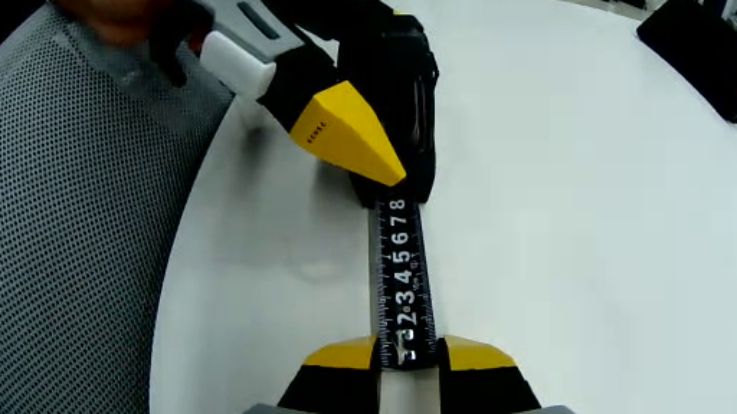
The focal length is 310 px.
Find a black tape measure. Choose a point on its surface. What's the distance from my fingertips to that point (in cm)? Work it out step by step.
Where the fingertips would meet: pixel (409, 334), depth ≈ 12.5 cm
Black tape measure: pixel (406, 331), depth ≈ 11.7 cm
Ahead = object depth - fingertip depth = 11.7 - 12.5 = -0.8 cm
Right of the fingertips ≈ -0.1 cm
Down from the fingertips ≈ -0.6 cm
Straight-line distance = √(ahead² + right² + down²) = √((-0.8)² + (-0.1)² + (-0.6)²) = 1.0 cm
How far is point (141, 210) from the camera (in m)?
0.159
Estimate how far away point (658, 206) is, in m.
0.159
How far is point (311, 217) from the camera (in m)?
0.167
